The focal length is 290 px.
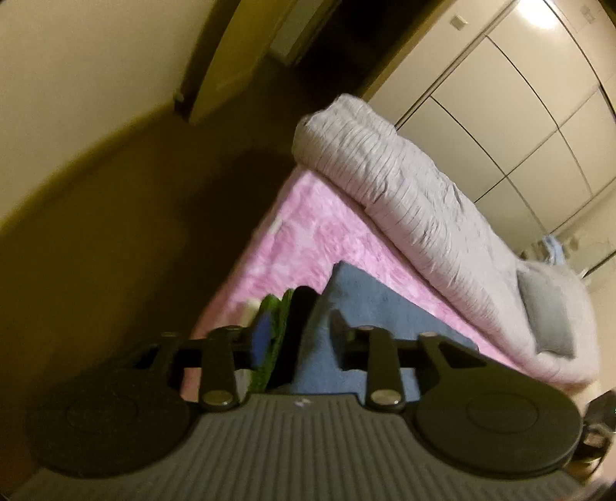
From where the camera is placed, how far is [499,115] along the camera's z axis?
1507mm

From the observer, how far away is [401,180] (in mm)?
694

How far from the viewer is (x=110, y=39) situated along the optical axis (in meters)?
0.603

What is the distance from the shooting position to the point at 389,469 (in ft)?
0.128

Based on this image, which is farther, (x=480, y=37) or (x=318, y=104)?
(x=318, y=104)

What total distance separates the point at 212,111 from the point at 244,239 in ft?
2.941

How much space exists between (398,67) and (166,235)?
65.89 inches

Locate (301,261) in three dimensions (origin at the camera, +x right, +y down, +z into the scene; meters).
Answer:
(-0.004, 0.027, 0.550)

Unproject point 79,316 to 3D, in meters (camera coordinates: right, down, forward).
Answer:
(-0.695, 0.214, 0.684)

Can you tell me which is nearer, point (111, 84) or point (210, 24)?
point (111, 84)

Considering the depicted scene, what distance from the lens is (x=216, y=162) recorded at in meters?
1.327

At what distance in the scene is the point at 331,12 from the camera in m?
2.212

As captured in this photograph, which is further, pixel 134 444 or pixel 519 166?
pixel 519 166

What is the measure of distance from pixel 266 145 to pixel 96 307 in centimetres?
125.2

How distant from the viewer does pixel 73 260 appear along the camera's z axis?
0.751m

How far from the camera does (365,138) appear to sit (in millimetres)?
695

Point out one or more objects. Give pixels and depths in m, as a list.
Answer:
- grey pillow (547, 320): 0.903 m
- rolled pale striped duvet (404, 193): 0.686 m
- pink floral bedspread (308, 231): 0.604 m

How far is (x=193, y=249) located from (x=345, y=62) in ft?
8.540
